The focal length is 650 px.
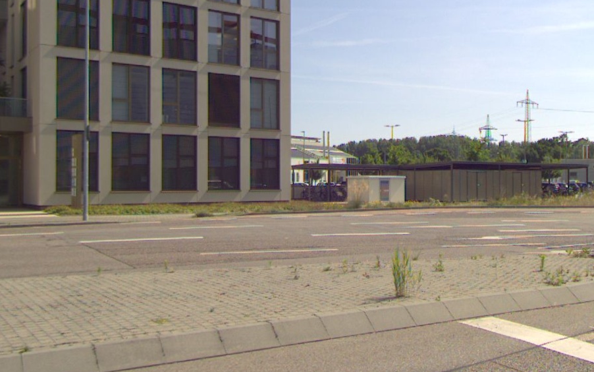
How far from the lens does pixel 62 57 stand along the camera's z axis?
33.5m

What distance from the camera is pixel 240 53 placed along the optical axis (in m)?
38.6

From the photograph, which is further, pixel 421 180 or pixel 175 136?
pixel 421 180

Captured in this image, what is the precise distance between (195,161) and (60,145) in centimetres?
714

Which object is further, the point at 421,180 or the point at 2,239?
the point at 421,180

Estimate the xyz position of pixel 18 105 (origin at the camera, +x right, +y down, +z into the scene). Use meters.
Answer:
(-15.57, -4.37, 37.64)

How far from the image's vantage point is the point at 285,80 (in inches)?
1587

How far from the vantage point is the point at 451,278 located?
750cm

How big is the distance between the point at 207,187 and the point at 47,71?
33.5ft

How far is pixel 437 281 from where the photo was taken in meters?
7.23

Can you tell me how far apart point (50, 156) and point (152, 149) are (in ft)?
17.0

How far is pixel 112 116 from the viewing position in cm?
3477

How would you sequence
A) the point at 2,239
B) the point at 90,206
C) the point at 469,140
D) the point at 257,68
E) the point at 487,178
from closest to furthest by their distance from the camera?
the point at 2,239 < the point at 90,206 < the point at 257,68 < the point at 487,178 < the point at 469,140

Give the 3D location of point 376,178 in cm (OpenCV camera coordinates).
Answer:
(526, -49, 4231)

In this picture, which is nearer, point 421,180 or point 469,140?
point 421,180

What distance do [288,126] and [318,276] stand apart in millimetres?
33088

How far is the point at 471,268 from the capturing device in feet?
26.8

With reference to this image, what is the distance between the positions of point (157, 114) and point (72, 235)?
21.3 m

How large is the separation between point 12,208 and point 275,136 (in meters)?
15.8

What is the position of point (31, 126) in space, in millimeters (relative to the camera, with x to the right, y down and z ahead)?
(-13233, -2902, 33601)

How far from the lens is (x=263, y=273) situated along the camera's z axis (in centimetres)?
785

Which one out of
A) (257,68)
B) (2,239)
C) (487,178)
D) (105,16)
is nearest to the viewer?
(2,239)

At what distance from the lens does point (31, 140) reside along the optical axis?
33557 millimetres
